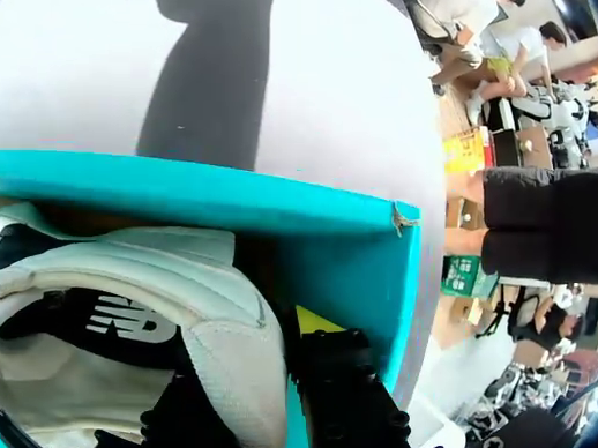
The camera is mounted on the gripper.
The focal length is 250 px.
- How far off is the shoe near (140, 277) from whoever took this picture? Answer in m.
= 0.065
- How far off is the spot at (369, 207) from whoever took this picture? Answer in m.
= 0.065
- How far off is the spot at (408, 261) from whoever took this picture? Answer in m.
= 0.070
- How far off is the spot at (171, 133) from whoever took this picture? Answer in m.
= 0.167
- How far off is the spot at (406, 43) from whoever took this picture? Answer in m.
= 0.290
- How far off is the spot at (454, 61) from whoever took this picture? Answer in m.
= 1.149
